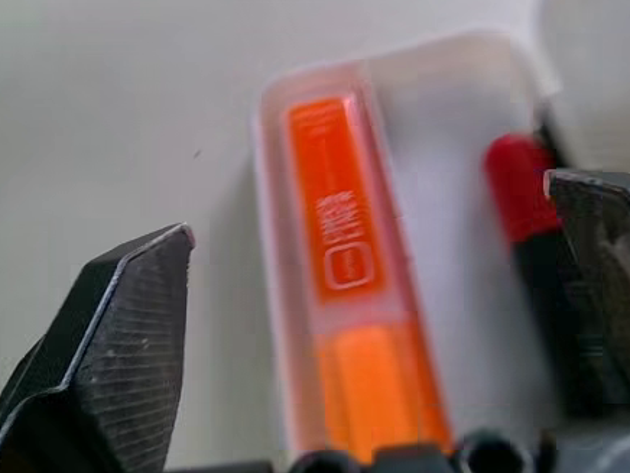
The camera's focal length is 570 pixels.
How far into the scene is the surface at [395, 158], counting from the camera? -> 18.4 cm
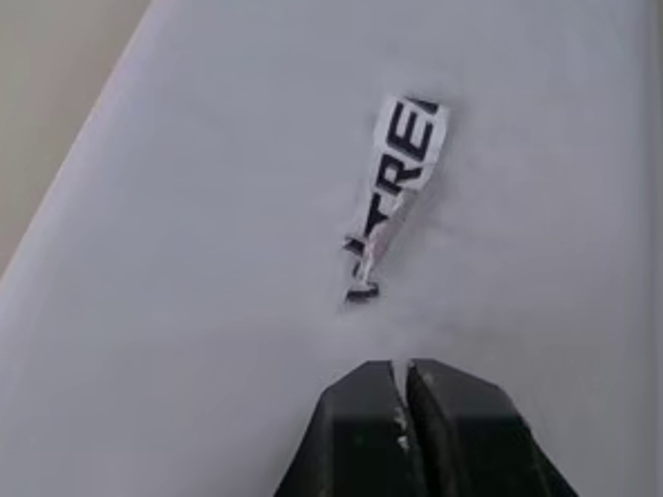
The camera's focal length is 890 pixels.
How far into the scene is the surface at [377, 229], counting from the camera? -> 11.8 cm
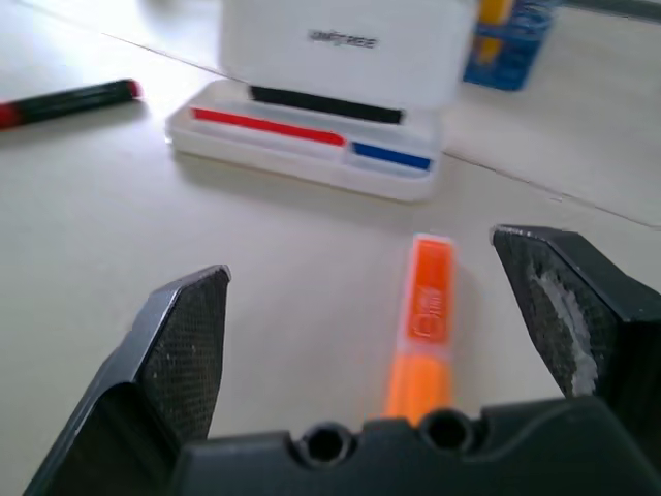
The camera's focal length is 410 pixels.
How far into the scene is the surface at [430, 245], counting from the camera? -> 22.6 cm
